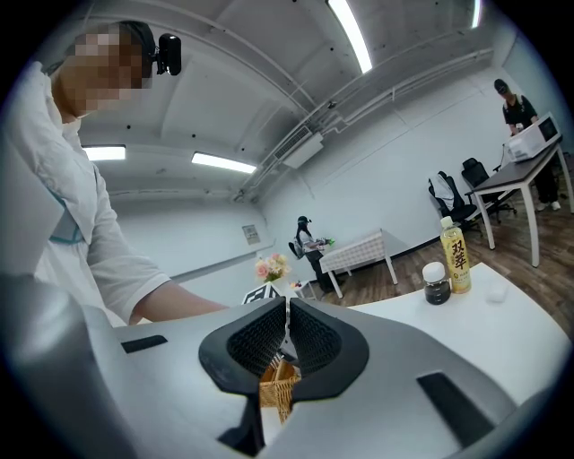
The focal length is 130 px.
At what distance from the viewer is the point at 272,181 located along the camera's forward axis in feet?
12.19

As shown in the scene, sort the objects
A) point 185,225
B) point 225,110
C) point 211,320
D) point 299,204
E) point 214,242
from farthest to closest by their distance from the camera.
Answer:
point 299,204
point 214,242
point 185,225
point 225,110
point 211,320

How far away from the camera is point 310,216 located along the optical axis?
10.566ft

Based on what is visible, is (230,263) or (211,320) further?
(230,263)

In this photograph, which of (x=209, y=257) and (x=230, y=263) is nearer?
(x=209, y=257)

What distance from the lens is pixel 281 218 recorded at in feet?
12.35

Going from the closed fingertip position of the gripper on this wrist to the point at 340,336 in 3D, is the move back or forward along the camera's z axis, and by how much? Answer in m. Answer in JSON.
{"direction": "back", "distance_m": 0.054}

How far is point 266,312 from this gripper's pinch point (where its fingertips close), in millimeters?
25

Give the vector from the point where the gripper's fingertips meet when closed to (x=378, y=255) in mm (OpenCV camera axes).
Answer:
(1203, 284, 1495)

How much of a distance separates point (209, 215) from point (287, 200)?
77.85 inches

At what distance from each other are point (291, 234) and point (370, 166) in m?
2.45

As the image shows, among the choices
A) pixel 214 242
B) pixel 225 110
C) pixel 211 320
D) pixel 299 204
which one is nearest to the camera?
pixel 211 320

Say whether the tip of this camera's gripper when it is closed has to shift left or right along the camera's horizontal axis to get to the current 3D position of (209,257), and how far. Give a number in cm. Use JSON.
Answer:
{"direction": "left", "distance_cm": 159.4}

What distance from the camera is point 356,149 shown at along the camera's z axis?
2.36m

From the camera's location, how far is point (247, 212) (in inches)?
146.86

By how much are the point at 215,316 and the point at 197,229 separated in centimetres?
306.7

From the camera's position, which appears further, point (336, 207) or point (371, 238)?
point (336, 207)

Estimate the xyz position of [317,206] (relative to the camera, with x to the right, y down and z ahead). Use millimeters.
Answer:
(671, -541, 3093)

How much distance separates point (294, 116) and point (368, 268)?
3438 mm

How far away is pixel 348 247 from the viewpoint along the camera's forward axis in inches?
72.56

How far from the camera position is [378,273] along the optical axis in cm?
211.1

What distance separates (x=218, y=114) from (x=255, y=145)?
1.04 meters

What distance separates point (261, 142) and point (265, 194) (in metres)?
1.61

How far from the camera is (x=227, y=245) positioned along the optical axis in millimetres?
2917

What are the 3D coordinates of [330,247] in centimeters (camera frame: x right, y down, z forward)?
(96.4, 41.3, 300.2)

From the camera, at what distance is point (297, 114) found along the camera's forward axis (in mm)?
2139

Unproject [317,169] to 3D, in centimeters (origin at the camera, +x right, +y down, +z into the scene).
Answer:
(66.7, -139.1, 295.6)
